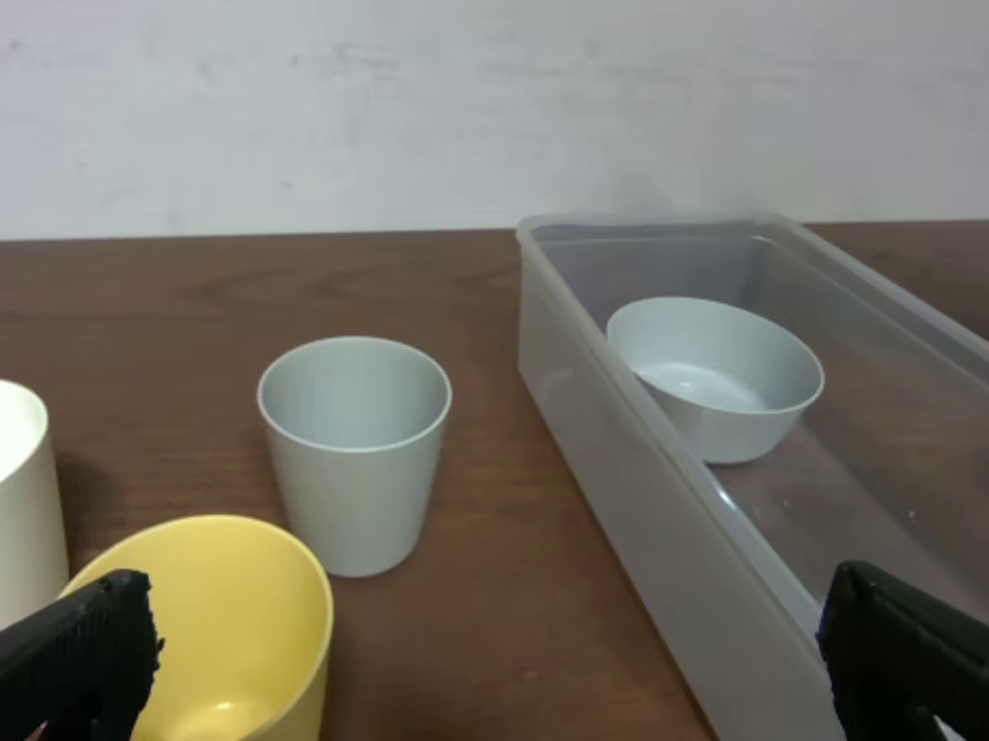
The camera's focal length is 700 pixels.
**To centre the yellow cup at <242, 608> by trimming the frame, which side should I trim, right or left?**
Right.

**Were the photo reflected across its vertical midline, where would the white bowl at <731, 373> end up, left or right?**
Left.

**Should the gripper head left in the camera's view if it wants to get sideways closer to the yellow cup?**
Yes.

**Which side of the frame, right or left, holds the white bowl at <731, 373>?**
Right.

